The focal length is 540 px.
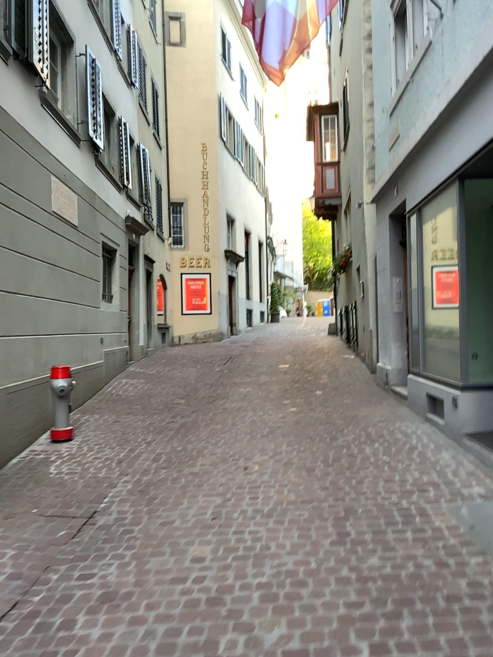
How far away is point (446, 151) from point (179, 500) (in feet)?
12.3

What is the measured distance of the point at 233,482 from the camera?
4086mm

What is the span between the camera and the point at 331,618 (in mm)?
2285

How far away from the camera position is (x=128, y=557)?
3031mm

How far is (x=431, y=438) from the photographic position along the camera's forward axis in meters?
4.93

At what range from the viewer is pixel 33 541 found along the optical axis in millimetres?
3309

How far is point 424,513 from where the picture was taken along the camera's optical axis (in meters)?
3.28

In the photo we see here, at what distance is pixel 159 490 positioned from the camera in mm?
4031

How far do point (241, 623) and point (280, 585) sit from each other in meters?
0.33

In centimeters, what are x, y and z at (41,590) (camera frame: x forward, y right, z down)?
(277, -105, 138)

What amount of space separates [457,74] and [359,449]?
3.10 m

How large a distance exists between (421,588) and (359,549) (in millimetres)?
452

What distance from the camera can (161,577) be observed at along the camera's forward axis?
2779 mm

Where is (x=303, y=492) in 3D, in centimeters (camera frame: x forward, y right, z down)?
(376, 40, 119)

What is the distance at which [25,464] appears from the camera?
4.72 metres

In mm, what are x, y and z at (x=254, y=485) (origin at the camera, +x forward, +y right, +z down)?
(3996, 65, 1208)
